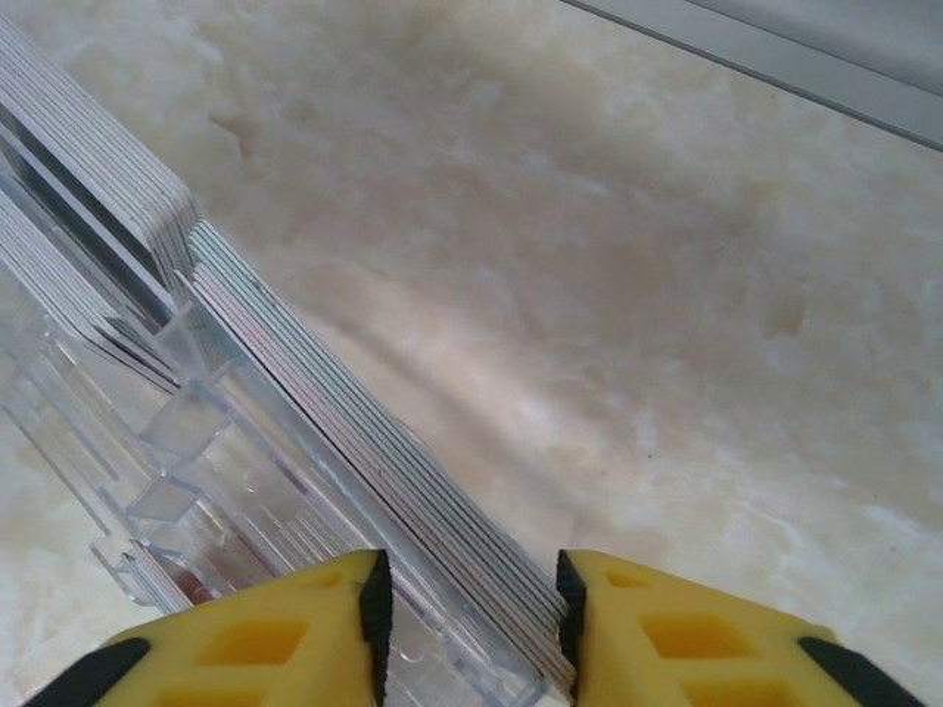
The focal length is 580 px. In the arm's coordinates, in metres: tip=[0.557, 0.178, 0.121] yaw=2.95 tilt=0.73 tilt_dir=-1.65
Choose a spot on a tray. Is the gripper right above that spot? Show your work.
Tray: at (140, 442)
Going straight down, the gripper lands at: (475, 578)
Offset right in the picture ≈ -0.132 m
Offset up in the picture ≈ 0.038 m
Picture right, in the arm's axes = (cos(yaw), sin(yaw)) = (cos(2.95), sin(2.95)) = (-0.982, 0.190)
Picture up, in the arm's axes = (-sin(yaw), cos(yaw)) = (-0.190, -0.982)
Move = offset right · picture right + offset up · picture up = -0.132 · (-0.982, 0.190) + 0.038 · (-0.190, -0.982) = (0.122, -0.062) m
Target = tip + move = (0.557, 0.178) + (0.122, -0.062) = (0.679, 0.116) m
Length of the move = √(0.122² + (-0.062)²) = 0.137 m
Lined up (within 0.02 m)? 0.137 ≥ 0.02, so no
